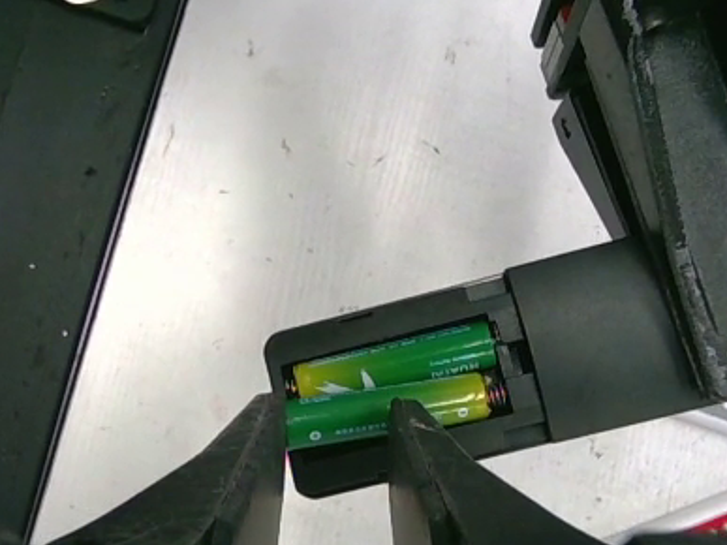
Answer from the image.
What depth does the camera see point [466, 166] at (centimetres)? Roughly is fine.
40 cm

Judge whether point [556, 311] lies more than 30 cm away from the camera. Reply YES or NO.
NO

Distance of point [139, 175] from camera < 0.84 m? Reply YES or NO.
YES

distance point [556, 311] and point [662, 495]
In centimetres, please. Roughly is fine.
30 cm

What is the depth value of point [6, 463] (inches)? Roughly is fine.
13 in

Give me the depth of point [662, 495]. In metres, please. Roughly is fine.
0.40 m

